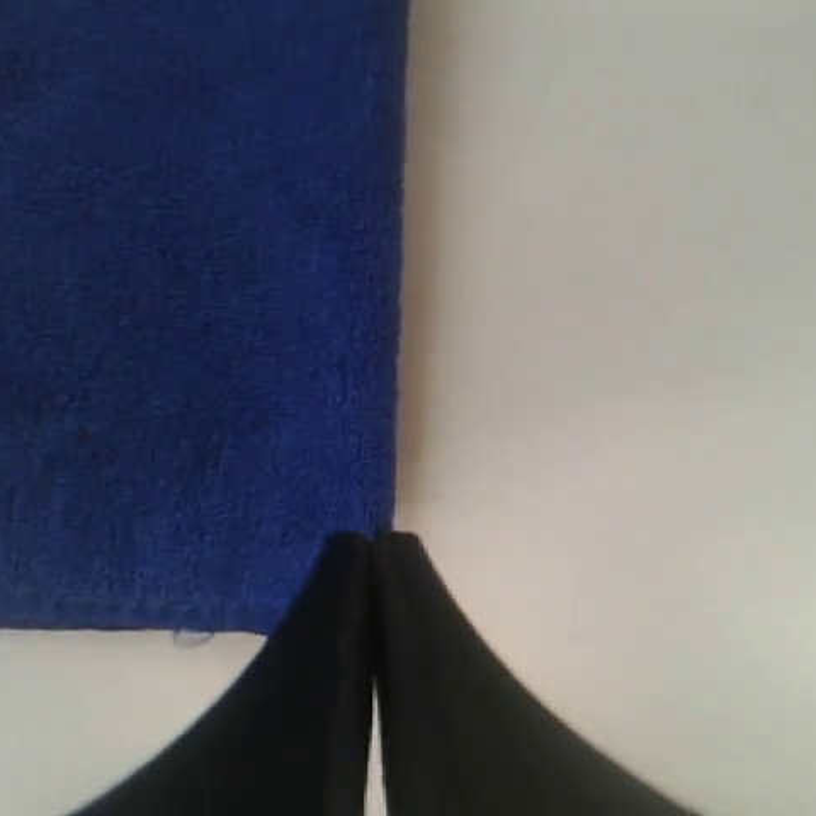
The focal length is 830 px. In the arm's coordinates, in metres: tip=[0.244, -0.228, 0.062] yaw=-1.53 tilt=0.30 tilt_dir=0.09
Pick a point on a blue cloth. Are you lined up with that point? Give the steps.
Blue cloth: pixel (113, 216)
Spot straight below the gripper: (372, 527)
Offset right in the image ≈ -0.051 m
Offset up in the image ≈ 0.058 m
Image right, in the arm's axes = (cos(yaw), sin(yaw)) = (cos(-1.53), sin(-1.53)) = (0.041, -0.999)
Image up, in the arm's axes = (-sin(yaw), cos(yaw)) = (0.999, 0.041)
Move = offset right × image right + offset up × image up = -0.051 × (0.041, -0.999) + 0.058 × (0.999, 0.041) = (0.056, 0.053) m
New position = tip + move = (0.244, -0.228) + (0.056, 0.053) = (0.300, -0.175) m
Distance to move = √(0.056² + 0.053²) = 0.077 m
Lined up (within 0.02 m)? 0.077 ≥ 0.02, so no
